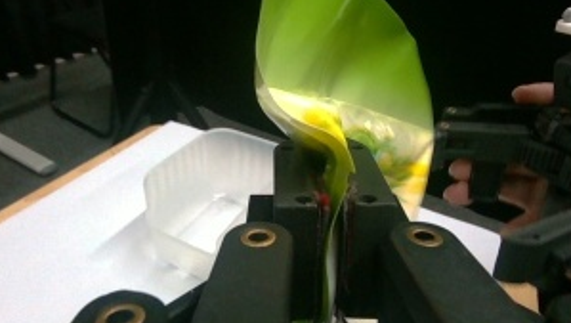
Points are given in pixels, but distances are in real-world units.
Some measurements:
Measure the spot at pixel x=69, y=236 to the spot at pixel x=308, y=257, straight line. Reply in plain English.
The straight-line distance between the spot at pixel x=69, y=236 and the spot at pixel x=308, y=257 is 0.435 metres.
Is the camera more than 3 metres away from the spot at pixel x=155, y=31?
no
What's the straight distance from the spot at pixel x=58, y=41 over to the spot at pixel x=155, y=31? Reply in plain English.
The 3D distance between the spot at pixel x=58, y=41 and the spot at pixel x=155, y=31 comes to 1.328 metres.
